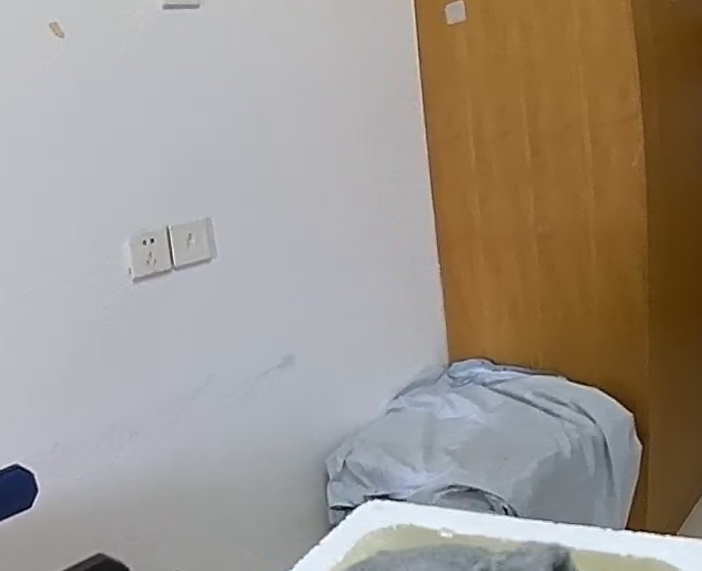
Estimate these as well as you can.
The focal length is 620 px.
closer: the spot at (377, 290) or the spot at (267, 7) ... spot at (267, 7)
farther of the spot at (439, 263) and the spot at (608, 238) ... spot at (439, 263)
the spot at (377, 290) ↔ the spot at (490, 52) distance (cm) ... 65
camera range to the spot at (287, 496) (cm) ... 132
